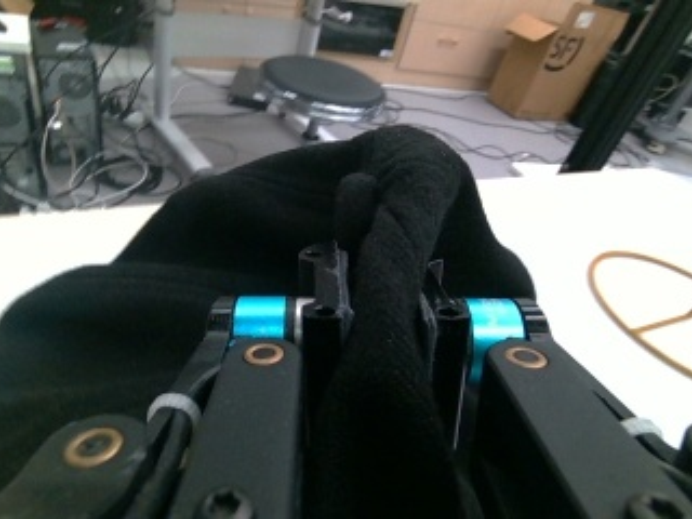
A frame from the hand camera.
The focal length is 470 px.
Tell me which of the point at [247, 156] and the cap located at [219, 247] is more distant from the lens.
The point at [247, 156].
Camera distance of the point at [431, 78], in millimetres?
2932 mm.
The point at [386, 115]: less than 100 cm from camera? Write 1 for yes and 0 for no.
0
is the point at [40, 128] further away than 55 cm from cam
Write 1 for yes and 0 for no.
1
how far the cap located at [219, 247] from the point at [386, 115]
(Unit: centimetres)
237.2 cm.
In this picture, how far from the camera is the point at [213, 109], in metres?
1.983 m.
